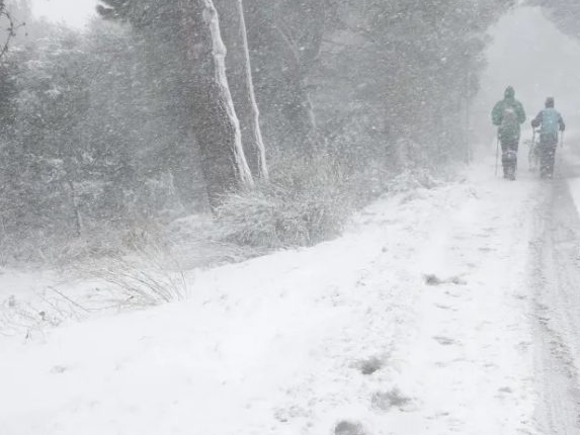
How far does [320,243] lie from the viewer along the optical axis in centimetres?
772

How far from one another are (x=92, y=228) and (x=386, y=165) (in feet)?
26.9

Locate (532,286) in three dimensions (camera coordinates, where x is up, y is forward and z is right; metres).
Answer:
(-0.61, 5.73, 2.15)

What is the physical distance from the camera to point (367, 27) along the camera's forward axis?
19527mm

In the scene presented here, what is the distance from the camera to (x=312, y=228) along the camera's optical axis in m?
8.09

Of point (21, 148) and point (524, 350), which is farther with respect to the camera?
point (21, 148)

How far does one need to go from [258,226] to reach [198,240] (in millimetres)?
1075

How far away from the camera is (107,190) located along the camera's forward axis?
1974cm

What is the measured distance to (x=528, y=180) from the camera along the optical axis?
14.2 meters

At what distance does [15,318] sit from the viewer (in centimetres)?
596

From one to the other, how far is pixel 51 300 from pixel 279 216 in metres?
2.81

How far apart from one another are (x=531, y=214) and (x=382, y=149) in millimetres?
10424

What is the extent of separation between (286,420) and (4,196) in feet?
52.1

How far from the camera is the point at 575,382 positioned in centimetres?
374

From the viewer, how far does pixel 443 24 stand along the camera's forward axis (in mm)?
19365

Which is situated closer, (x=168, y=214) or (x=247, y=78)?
(x=247, y=78)

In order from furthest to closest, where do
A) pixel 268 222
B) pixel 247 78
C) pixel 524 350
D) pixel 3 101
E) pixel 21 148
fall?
1. pixel 21 148
2. pixel 3 101
3. pixel 247 78
4. pixel 268 222
5. pixel 524 350

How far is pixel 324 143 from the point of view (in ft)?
59.5

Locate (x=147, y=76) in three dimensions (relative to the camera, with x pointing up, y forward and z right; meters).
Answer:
(3.64, 16.67, -3.68)

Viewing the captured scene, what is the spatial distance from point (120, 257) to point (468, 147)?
754 inches

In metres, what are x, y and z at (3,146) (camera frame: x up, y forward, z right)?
(1.92, 17.44, -7.71)

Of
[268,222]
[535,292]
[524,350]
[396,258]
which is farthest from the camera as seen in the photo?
[268,222]

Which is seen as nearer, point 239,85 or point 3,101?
point 239,85
